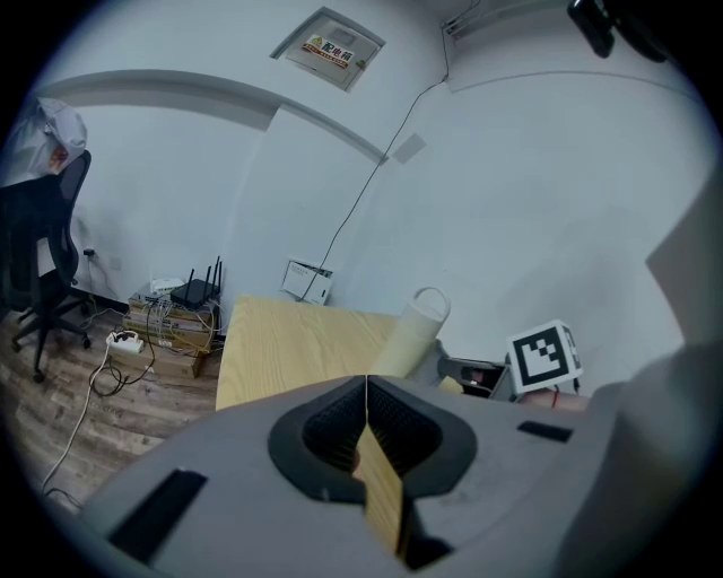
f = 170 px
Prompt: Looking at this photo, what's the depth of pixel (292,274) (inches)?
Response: 38.9 inches.

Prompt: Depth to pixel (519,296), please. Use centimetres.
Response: 38.6 centimetres.

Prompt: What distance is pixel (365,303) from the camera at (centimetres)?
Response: 96.2 centimetres.

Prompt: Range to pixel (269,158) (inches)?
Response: 26.0 inches.

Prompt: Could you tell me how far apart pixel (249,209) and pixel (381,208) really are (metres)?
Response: 0.750 metres.

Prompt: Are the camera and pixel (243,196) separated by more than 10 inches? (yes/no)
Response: Yes.

